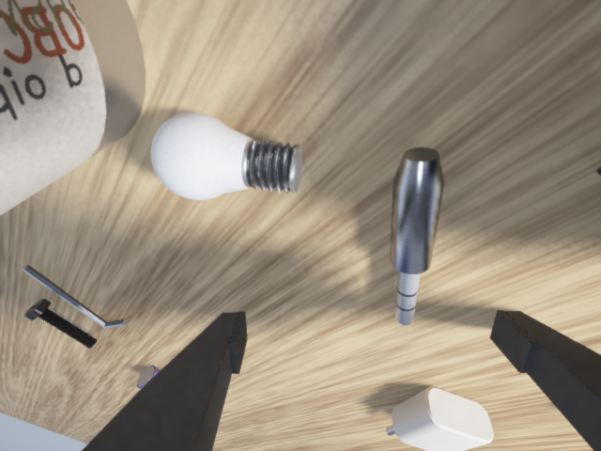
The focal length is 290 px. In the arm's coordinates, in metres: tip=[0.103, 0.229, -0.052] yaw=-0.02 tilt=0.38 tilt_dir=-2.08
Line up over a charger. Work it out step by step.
Charger: pixel (440, 422)
Spot straight below the gripper: (369, 299)
Offset right in the image ≈ 0.039 m
Offset up in the image ≈ -0.059 m
Image right, in the arm's axes = (cos(yaw), sin(yaw)) = (cos(-0.02), sin(-0.02)) = (1.000, -0.020)
Image up, in the arm's axes = (-sin(yaw), cos(yaw)) = (0.020, 1.000)
Move = offset right · image right + offset up · image up = 0.039 · (1.000, -0.020) + (-0.059) · (0.020, 1.000) = (0.038, -0.060) m
Goal = tip + move = (0.103, 0.229) + (0.038, -0.060) = (0.141, 0.169) m
Length of the move = √(0.038² + (-0.060)²) = 0.071 m
Lined up already (within 0.02 m)? 0.071 ≥ 0.02, so no
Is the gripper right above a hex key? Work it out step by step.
Hex key: pixel (71, 299)
Spot straight below the gripper: (369, 299)
Offset right in the image ≈ -0.147 m
Offset up in the image ≈ -0.033 m
Image right, in the arm's axes = (cos(yaw), sin(yaw)) = (cos(-0.02), sin(-0.02)) = (1.000, -0.020)
Image up, in the arm's axes = (-sin(yaw), cos(yaw)) = (0.020, 1.000)
Move = offset right · image right + offset up · image up = -0.147 · (1.000, -0.020) + (-0.033) · (0.020, 1.000) = (-0.148, -0.030) m
Goal = tip + move = (0.103, 0.229) + (-0.148, -0.030) = (-0.045, 0.199) m
Length of the move = √((-0.148)² + (-0.030)²) = 0.151 m
Lined up (within 0.02 m)? 0.151 ≥ 0.02, so no
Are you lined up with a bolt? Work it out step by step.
Bolt: pixel (59, 322)
Spot straight below the gripper: (369, 299)
Offset right in the image ≈ -0.162 m
Offset up in the image ≈ -0.051 m
Image right, in the arm's axes = (cos(yaw), sin(yaw)) = (cos(-0.02), sin(-0.02)) = (1.000, -0.020)
Image up, in the arm's axes = (-sin(yaw), cos(yaw)) = (0.020, 1.000)
Move = offset right · image right + offset up · image up = -0.162 · (1.000, -0.020) + (-0.051) · (0.020, 1.000) = (-0.163, -0.048) m
Goal = tip + move = (0.103, 0.229) + (-0.163, -0.048) = (-0.060, 0.181) m
Length of the move = √((-0.163)² + (-0.048)²) = 0.170 m
Lined up (within 0.02 m)? 0.170 ≥ 0.02, so no
